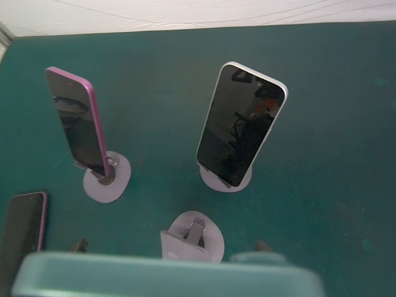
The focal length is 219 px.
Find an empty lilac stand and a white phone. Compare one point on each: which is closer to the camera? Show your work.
Empty lilac stand: at (213, 233), depth ≈ 32.6 cm
White phone: at (238, 125), depth ≈ 24.9 cm
Compare the depths: 24.9 < 32.6
Closer: white phone
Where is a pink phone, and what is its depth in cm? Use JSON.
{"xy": [79, 122], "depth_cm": 26.6}
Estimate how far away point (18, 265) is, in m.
0.351
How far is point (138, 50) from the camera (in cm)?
50.7
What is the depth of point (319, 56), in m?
0.417
